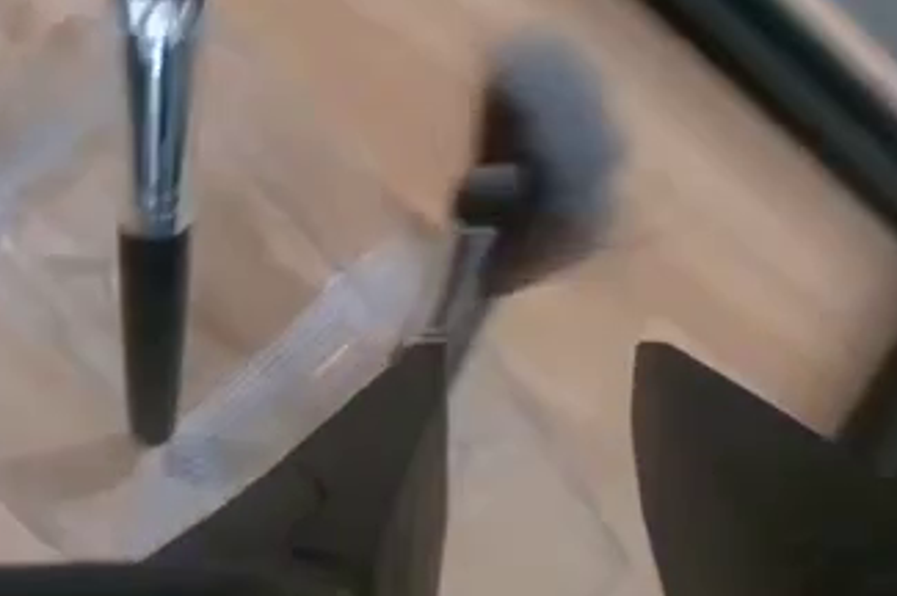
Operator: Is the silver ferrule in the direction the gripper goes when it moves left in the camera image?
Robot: yes
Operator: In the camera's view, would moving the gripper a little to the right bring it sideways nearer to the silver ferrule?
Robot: no
